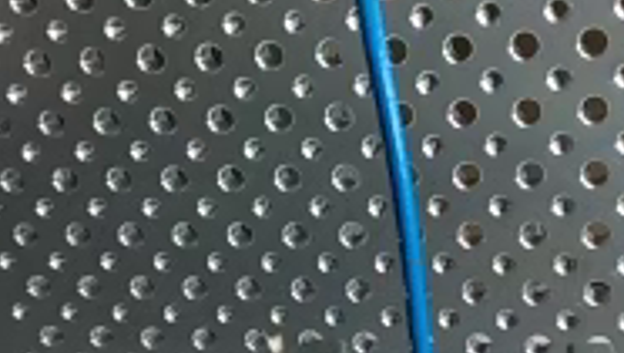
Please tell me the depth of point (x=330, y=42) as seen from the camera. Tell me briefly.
Approximately 0.32 m.
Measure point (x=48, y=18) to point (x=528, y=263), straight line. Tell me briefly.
Best guess: 0.17 m.
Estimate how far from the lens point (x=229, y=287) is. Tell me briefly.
Around 0.36 m.
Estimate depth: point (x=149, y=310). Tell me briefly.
Somewhere near 0.37 m.
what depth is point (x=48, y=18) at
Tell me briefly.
Depth: 0.34 m.
